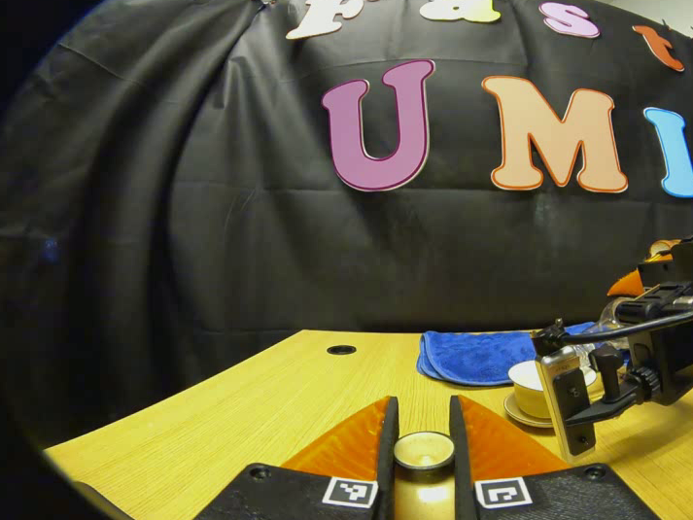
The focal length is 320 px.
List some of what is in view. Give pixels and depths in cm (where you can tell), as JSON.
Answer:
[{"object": "desk", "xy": [242, 413], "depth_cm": 28.3}, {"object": "teacup lid", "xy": [423, 451]}]

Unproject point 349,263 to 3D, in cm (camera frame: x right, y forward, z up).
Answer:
(0.6, 64.7, -0.9)

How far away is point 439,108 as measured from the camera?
57.9cm

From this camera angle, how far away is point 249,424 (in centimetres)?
26.2

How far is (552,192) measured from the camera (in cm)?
52.2

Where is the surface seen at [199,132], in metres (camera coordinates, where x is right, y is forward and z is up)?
(-0.367, 0.622, 0.329)

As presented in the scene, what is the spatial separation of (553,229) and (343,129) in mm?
514

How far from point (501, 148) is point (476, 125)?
0.077 meters

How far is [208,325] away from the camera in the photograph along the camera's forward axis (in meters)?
0.636

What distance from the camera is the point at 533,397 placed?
20.8 cm

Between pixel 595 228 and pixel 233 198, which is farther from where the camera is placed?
pixel 233 198

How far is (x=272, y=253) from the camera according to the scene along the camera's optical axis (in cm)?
68.1

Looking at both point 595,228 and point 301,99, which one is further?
point 301,99

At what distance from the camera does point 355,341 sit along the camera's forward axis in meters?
0.592

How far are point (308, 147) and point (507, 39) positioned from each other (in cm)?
61.3

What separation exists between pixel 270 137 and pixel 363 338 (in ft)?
1.831

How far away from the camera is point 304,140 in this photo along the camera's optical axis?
663mm

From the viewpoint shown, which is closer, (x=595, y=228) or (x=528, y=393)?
(x=528, y=393)
